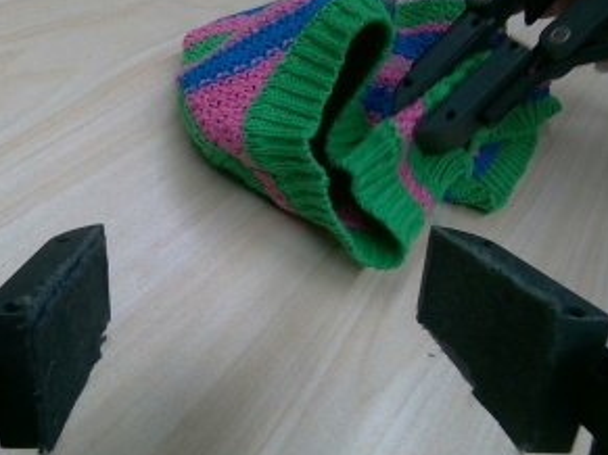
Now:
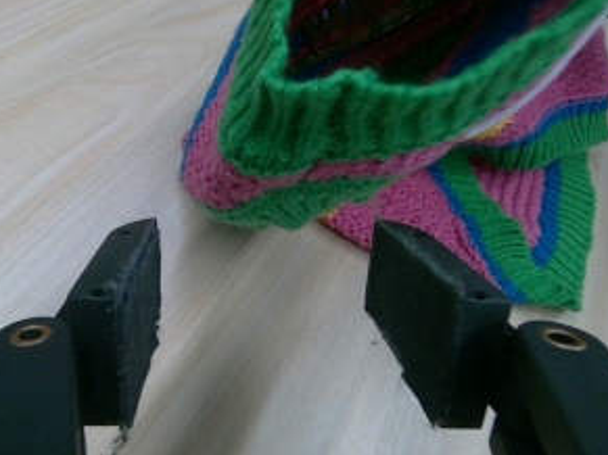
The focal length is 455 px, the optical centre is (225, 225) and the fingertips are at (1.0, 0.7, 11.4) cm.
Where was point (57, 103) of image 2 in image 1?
[151, 12]
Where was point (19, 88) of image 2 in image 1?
out of view
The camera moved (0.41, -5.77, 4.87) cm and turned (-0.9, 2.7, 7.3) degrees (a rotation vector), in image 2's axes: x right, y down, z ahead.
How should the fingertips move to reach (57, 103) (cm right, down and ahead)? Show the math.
Match in image 1: (151, 12)
Lens distortion: small
Without the rotation = (151, 12) rotated by (0.9, -2.7, -7.3) degrees = (101, 14)
Parallax in y = 14 - 103 = -89 px
Pixels from centre = 14 - 225 = -211 px
Depth = (focal length * move down - pixels from centre * move ahead) / parallax = (455 * (-5.77) - (-211) * 4.87) / (-89) = (-2625.35 - (-1027.57)) / (-89) = -1597.78 / (-89) = 18.0 cm
Right of the camera = (x - centre x) * depth / focal length = (57 - 225) * 18.0 / 455 = -6.6 cm
Down from the camera = (y - centre y) * depth / focal length = (103 - 225) * 18.0 / 455 = -4.8 cm
Offset = (right, down, depth) - fingertips = (-6.6, -4.8, 18.0) - (1.0, 0.7, 11.4) = (-7.6, -5.5, 6.6) cm
If I closed now, would that point be between the fingertips? no
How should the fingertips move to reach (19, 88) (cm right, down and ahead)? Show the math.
Match in image 1: out of view, so can't triangulate
Depth by eye: about 17.9 cm
Right of the camera = (x - centre x) * depth / focal length = (19 - 225) * 17.9 / 455 = -8.1 cm
Down from the camera = (y - centre y) * depth / focal length = (88 - 225) * 17.9 / 455 = -5.4 cm
Offset = (right, down, depth) - fingertips = (-8.1, -5.4, 17.9) - (1.0, 0.7, 11.4) = (-9.1, -6.1, 6.5) cm
If I closed now, would that point be between the fingertips? no
